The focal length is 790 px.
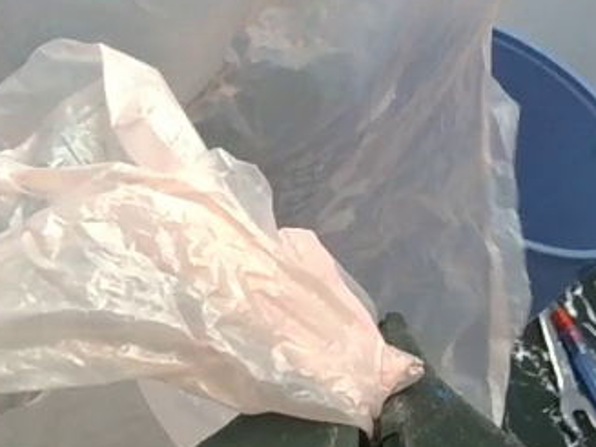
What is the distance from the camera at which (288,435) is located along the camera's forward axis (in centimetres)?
8.7

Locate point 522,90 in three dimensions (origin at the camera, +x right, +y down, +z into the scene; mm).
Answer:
(193, -113, 656)

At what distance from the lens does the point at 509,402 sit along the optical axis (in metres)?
0.751

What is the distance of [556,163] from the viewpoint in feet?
2.136

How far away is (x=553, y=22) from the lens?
1.063 meters

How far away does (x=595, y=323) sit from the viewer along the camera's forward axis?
0.869 meters

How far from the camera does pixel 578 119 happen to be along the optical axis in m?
0.634

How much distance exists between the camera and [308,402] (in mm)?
96

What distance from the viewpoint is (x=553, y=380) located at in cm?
78.8

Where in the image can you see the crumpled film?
(99, 280)
